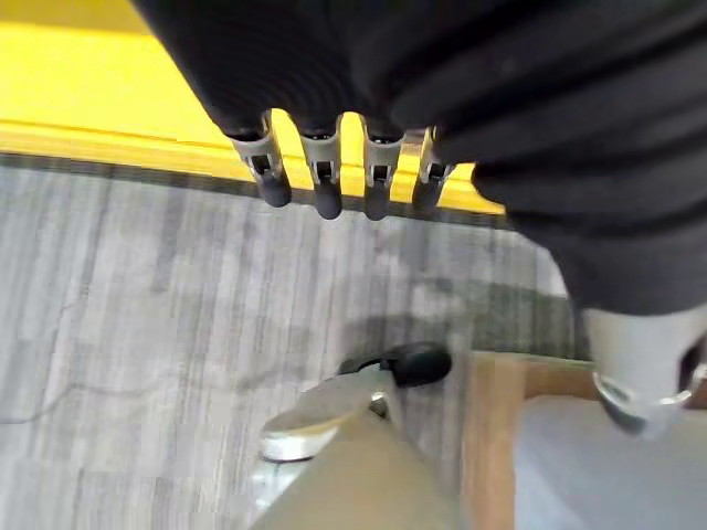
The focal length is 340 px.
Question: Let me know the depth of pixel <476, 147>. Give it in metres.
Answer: 0.065 m

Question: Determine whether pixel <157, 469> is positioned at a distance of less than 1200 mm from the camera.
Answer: Yes

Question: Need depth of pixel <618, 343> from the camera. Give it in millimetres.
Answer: 84 mm

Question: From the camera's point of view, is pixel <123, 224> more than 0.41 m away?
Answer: Yes

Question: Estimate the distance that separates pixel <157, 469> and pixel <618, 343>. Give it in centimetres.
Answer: 72.9 cm

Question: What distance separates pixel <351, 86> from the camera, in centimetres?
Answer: 7.5 cm

